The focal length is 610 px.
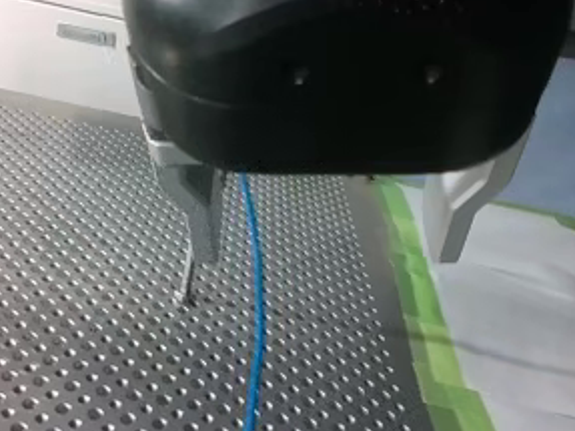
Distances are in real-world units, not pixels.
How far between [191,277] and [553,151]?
804 mm

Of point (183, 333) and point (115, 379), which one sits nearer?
point (115, 379)

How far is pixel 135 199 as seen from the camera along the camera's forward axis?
2.100ft

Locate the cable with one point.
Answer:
[259, 319]

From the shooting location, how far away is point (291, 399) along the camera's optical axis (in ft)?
1.411

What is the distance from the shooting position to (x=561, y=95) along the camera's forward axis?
1197 mm

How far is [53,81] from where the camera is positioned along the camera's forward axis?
4.155 ft

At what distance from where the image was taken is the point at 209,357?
1.475ft

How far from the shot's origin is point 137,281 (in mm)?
512

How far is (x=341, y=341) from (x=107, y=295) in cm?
19.5

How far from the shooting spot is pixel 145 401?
39.7cm

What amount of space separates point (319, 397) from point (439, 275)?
26.3 cm

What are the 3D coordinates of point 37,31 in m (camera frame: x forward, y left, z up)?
(1.224, 0.502, 0.369)

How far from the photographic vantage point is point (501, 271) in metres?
0.707

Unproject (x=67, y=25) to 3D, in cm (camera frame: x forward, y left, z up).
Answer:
(122.2, 44.1, 38.0)

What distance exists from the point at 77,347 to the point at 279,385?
0.481ft

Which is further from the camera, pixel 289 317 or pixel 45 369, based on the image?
pixel 289 317

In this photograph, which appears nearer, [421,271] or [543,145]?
[421,271]
